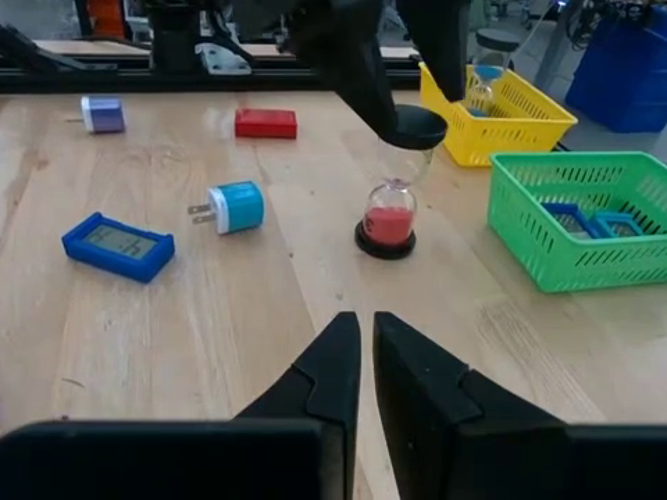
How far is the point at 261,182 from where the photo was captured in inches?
15.34

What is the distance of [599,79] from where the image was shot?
277.9 centimetres

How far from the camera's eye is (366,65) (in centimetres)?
23.3

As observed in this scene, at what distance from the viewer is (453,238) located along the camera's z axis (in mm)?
360

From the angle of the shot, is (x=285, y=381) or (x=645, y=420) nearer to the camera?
(x=285, y=381)

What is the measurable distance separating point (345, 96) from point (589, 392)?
219 mm

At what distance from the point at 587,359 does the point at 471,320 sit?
0.07m

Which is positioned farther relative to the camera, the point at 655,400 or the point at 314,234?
the point at 314,234

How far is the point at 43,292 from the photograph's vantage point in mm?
267

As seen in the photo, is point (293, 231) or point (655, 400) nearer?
point (655, 400)

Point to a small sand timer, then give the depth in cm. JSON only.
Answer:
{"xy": [391, 195], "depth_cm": 31.2}

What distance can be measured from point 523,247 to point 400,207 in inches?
3.83

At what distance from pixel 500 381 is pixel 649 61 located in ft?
9.68

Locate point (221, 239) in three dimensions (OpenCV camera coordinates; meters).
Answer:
(-0.081, -0.008, 0.325)

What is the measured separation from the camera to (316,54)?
0.793ft

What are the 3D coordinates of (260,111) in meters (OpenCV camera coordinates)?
(-0.075, -0.142, 0.461)

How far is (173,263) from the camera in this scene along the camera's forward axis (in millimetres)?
300

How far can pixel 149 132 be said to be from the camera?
437 millimetres
